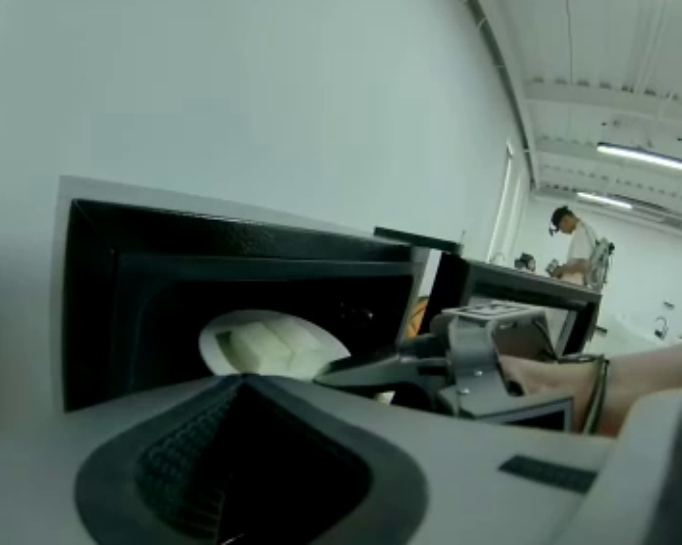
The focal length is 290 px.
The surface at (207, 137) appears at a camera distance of 539 millimeters.
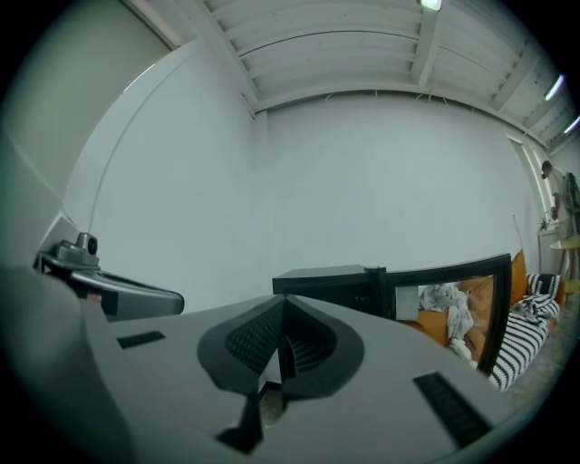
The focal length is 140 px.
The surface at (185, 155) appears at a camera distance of 520 millimeters.
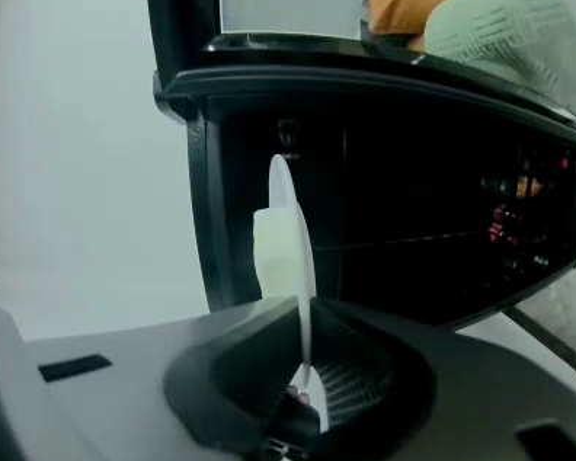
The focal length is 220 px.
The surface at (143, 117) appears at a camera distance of 592 millimeters.
